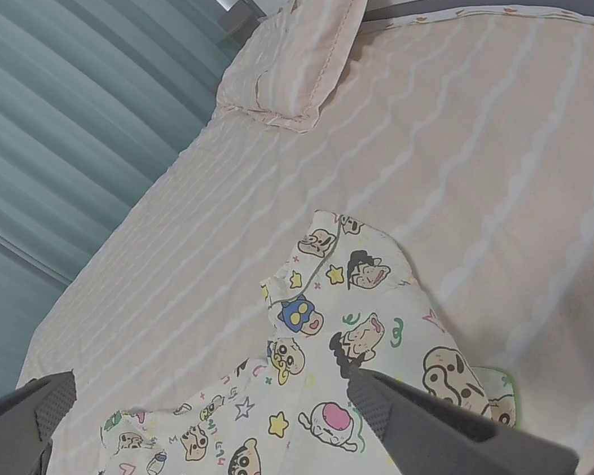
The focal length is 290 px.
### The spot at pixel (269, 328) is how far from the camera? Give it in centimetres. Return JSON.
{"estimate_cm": 33.6}

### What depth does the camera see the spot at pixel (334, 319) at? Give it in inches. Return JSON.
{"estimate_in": 11.2}

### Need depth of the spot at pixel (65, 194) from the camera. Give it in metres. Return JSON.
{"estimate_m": 1.168}

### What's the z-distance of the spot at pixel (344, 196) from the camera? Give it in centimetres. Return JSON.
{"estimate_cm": 38.9}

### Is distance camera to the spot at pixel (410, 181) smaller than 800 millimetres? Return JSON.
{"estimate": true}

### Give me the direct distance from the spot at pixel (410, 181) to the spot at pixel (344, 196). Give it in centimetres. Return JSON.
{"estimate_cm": 8.6}

